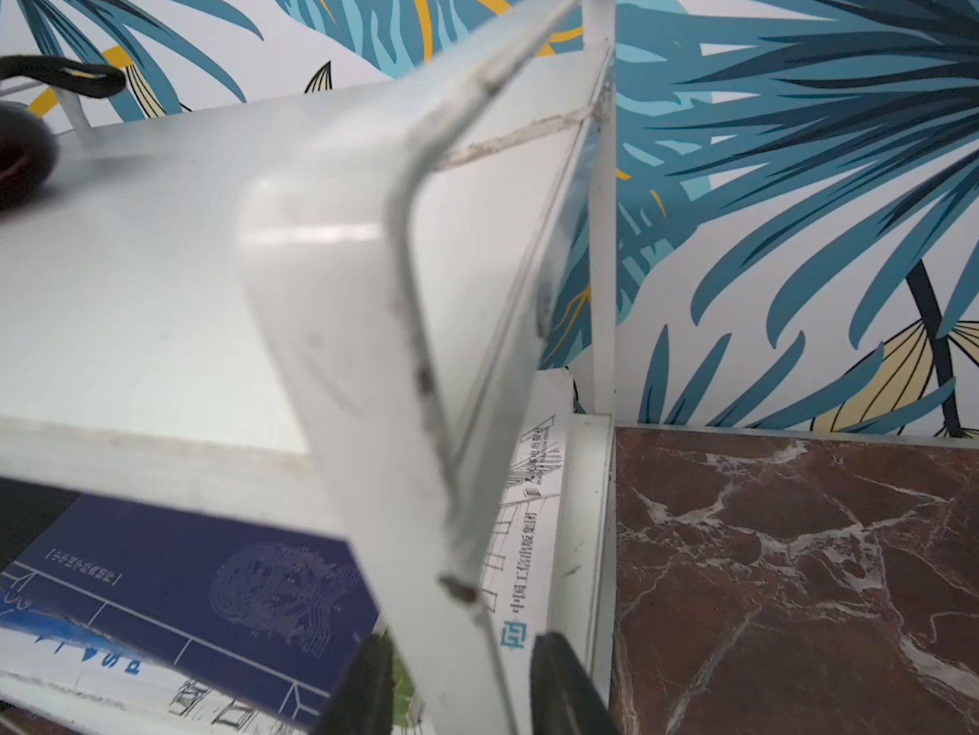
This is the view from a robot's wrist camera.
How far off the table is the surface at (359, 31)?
35.4 cm
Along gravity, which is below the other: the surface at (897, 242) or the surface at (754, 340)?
the surface at (754, 340)
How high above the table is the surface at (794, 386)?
3.1 cm
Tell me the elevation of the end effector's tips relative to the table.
28.7 cm
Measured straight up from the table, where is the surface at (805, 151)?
23.5 cm
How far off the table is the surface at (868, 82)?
27.5 cm
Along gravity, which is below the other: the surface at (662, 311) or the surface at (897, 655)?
the surface at (897, 655)
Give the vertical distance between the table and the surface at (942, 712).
0.0 cm
